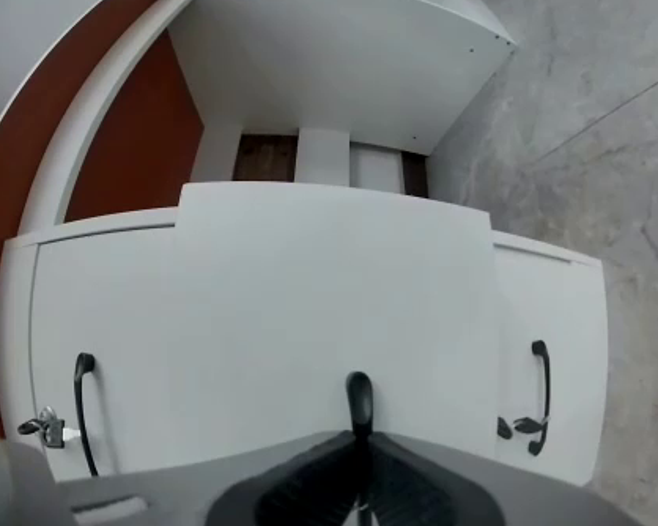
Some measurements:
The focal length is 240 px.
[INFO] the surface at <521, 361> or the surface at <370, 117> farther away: the surface at <370, 117>
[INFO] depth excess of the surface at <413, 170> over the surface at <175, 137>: 26.1 cm
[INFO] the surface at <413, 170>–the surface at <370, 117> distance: 24.9 cm
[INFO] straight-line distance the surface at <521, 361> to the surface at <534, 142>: 45.6 cm
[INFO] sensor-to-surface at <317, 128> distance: 73.4 cm
